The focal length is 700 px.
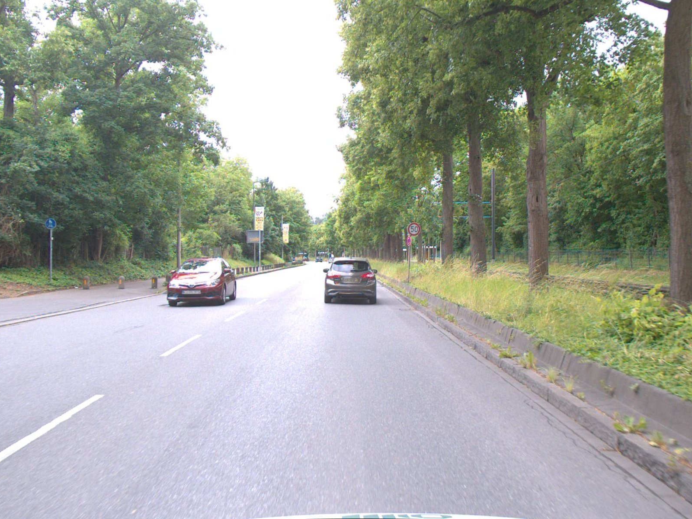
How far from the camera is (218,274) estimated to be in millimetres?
23039

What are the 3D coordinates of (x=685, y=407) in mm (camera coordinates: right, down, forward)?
(2780, 1154, 5673)

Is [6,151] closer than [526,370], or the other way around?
[526,370]

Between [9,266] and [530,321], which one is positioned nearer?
[530,321]

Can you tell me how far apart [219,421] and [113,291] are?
24624mm

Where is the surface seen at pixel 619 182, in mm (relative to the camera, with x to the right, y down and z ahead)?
(17603, -4717, 44558)

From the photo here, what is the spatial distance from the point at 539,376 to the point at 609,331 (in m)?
2.55

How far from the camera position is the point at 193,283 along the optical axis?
883 inches

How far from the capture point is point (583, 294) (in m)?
13.2

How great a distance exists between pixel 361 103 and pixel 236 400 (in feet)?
66.4

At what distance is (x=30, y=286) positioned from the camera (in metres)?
27.8

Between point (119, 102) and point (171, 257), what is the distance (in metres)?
21.5

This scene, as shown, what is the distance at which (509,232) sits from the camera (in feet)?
247

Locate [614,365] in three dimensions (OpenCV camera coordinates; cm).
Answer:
(287, 109, 742)

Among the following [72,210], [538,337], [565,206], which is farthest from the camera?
[565,206]

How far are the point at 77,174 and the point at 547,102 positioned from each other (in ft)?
84.2

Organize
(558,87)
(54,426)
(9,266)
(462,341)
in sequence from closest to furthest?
(54,426)
(462,341)
(558,87)
(9,266)

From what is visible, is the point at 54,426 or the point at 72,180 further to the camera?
the point at 72,180

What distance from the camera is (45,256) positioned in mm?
32674

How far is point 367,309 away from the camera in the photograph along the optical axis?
835 inches

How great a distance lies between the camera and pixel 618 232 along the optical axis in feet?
158

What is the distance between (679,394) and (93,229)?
33.5m

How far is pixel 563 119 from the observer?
16288mm
